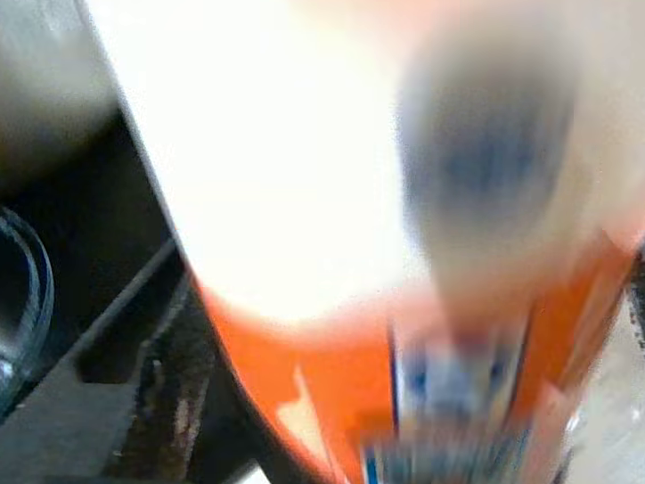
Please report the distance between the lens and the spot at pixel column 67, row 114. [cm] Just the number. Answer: 28.8
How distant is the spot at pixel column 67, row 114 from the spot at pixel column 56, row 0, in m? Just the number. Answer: 0.053
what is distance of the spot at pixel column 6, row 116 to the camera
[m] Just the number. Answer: 0.265
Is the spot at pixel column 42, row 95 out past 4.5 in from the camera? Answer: Yes
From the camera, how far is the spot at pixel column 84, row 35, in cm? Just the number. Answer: 27.4
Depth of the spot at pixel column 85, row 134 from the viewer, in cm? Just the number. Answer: 30.3
